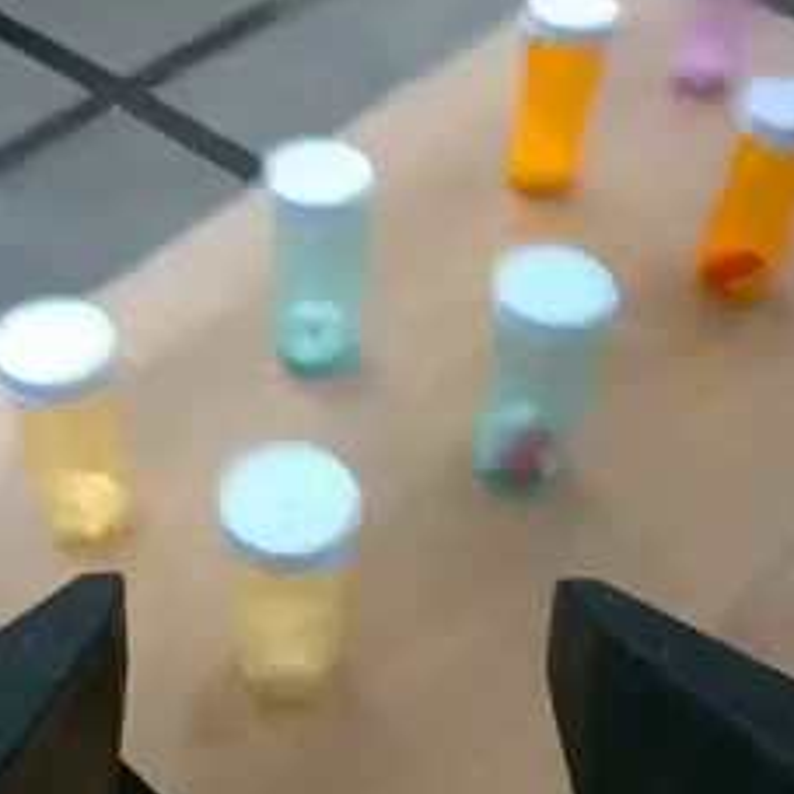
- If the column index for the yellow medicine bottle located at (50,344) were accidentally copied from the white cap located at (292,501), would it be too small or too large, with columns numbered left to right?
= too large
- If the yellow medicine bottle located at (50,344) got shoved away from the white cap located at (292,501), would it move to the right from the camera's view?
= no
